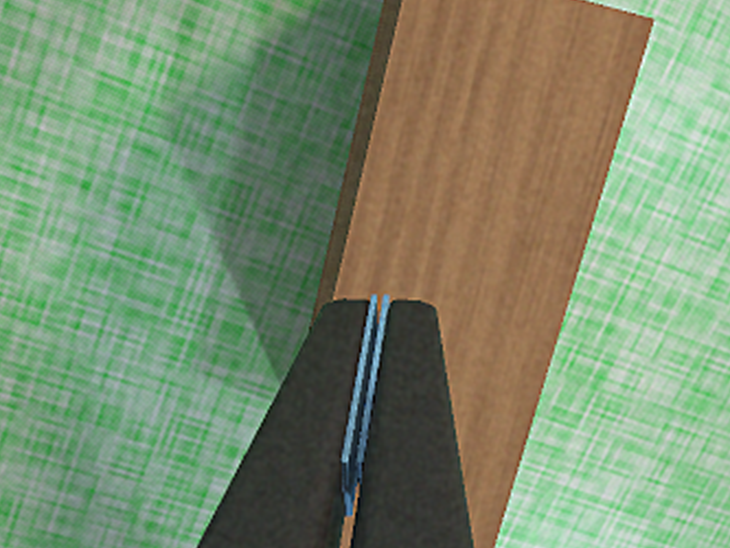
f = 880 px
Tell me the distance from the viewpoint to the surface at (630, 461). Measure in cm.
24.7
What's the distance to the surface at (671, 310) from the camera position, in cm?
23.0
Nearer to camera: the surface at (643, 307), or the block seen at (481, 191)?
block seen at (481, 191)
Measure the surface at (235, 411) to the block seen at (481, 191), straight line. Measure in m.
0.114
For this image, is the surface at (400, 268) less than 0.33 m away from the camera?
Yes.
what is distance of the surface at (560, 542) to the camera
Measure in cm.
25.6
